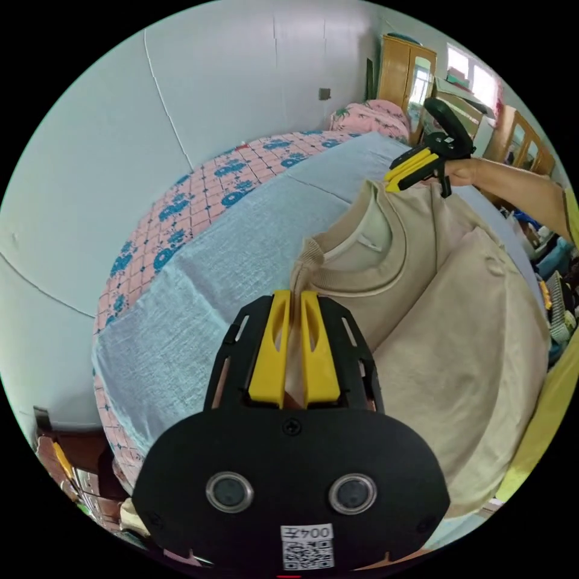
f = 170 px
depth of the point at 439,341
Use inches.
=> 7.0in
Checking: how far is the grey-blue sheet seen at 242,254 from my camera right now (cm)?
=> 27.5cm
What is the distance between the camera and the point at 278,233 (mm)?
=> 286mm
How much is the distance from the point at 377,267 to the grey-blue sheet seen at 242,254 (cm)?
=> 21.7cm
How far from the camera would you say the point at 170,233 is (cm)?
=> 33.2cm
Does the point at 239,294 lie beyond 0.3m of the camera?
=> No
